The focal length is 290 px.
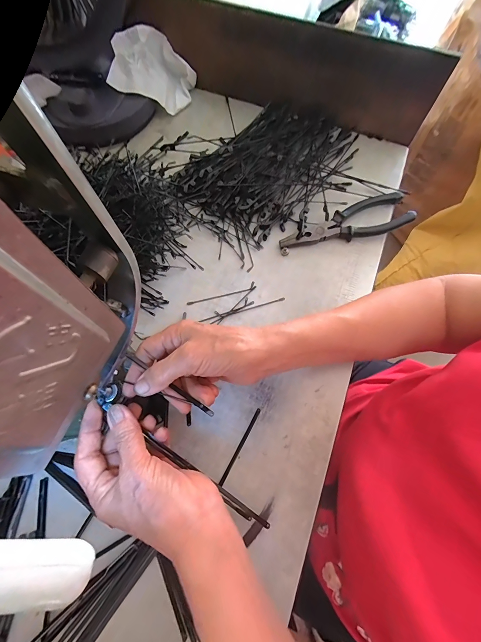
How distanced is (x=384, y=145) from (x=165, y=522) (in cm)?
55.1

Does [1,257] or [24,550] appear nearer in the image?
[1,257]

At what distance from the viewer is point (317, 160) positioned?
408mm

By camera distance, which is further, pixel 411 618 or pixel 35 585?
pixel 411 618

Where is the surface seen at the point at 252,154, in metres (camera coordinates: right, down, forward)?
(0.018, -0.235, 0.407)

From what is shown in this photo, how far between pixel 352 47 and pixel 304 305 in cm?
36.4

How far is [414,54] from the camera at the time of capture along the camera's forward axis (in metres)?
0.371

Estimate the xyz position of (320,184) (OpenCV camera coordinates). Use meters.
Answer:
(0.113, -0.192, 0.407)

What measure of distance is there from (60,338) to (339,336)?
0.225 metres

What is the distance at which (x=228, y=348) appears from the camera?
23.8 cm

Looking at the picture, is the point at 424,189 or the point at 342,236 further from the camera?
the point at 424,189

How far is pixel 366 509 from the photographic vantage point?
244 millimetres

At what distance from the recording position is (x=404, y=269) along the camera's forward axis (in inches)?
41.96

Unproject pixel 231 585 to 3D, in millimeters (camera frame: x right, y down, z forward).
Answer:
(-6, 170, 186)

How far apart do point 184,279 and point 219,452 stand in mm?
204

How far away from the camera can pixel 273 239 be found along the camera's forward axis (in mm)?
385

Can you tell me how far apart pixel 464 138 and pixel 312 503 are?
3.675 feet

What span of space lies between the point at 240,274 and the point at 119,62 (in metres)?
0.368

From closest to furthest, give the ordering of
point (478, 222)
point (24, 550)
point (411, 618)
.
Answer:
point (24, 550)
point (411, 618)
point (478, 222)

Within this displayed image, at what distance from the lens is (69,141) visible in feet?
1.351

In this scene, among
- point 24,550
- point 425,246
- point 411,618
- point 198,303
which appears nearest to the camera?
point 24,550

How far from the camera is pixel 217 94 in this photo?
0.478m

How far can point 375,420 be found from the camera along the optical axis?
30.0 centimetres
